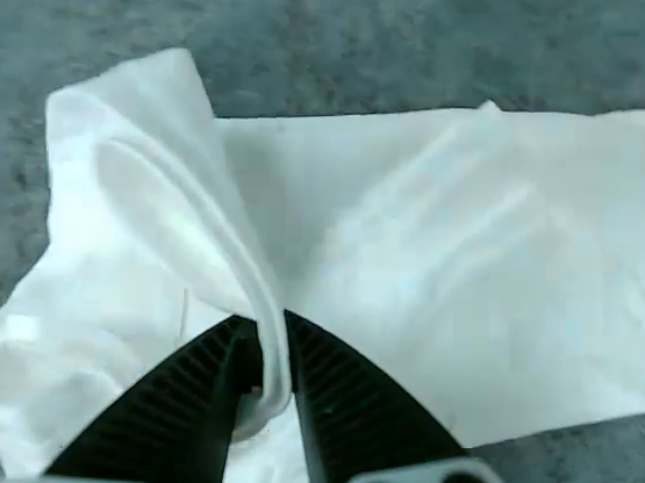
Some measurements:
From where the picture was taken, the white shirt seen at (432, 257) is about 18cm away.
Measured from the camera, point (363, 163) is 18cm away.
The white shirt seen at (432, 257) lies at a distance from point (34, 372) of about 13cm.
